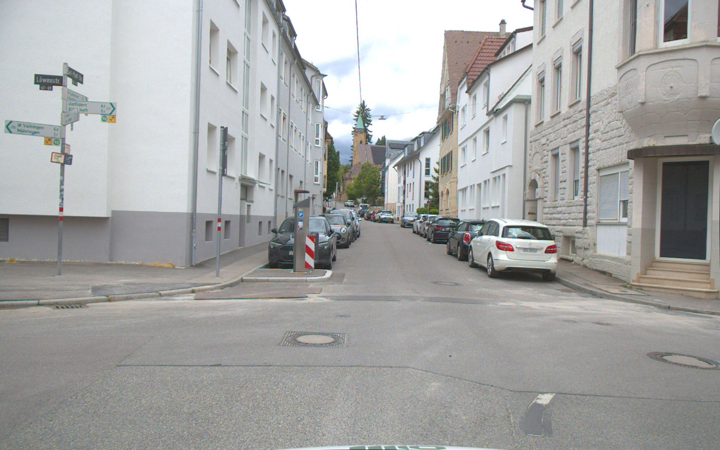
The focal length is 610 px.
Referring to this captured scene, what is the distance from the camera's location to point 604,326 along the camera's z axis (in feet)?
30.8

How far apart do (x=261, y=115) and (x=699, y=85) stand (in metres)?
16.3

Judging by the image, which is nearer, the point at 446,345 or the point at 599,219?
the point at 446,345

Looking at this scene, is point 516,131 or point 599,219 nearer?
point 599,219

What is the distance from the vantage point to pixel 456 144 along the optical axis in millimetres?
51680

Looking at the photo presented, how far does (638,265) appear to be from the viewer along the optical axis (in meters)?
15.0

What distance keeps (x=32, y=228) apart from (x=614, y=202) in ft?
51.0

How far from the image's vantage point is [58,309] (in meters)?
9.42

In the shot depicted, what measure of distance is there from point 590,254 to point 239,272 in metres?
10.8

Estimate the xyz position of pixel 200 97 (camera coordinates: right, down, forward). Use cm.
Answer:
(-438, -313, 1607)

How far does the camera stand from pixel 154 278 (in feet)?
42.4

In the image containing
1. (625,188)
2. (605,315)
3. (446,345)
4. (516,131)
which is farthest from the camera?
(516,131)

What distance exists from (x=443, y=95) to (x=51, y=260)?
49406mm

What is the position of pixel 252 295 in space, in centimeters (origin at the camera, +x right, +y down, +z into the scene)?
(-207, 129, 1105)

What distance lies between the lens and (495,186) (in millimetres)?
33560

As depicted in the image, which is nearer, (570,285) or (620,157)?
(570,285)

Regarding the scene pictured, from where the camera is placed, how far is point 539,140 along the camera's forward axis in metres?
24.8

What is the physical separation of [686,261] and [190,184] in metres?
12.5

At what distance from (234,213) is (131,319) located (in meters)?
12.2

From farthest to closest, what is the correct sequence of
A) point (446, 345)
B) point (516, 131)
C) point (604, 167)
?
point (516, 131)
point (604, 167)
point (446, 345)

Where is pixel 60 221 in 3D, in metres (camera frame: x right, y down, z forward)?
(-6.20, 0.01, 12.26)

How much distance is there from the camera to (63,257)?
14915mm

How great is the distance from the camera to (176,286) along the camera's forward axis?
463 inches
